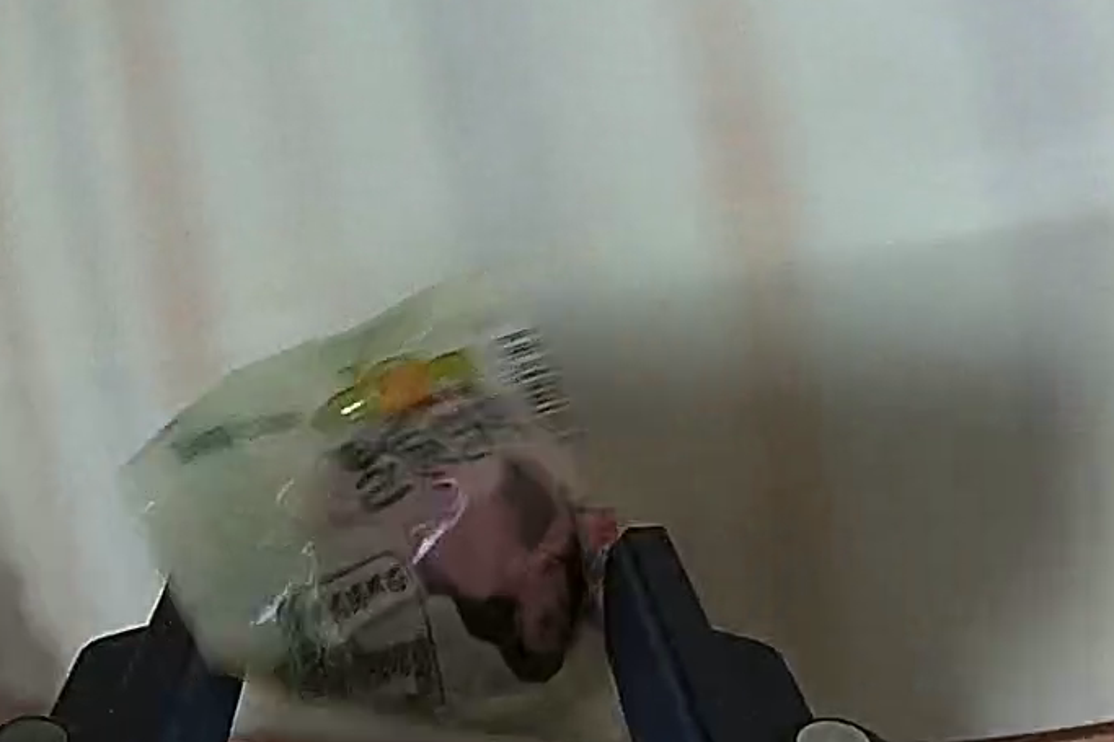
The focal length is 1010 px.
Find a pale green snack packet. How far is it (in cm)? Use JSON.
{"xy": [372, 522], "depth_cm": 9.6}
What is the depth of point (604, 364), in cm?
13.3
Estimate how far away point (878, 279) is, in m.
0.117
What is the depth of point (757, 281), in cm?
12.3
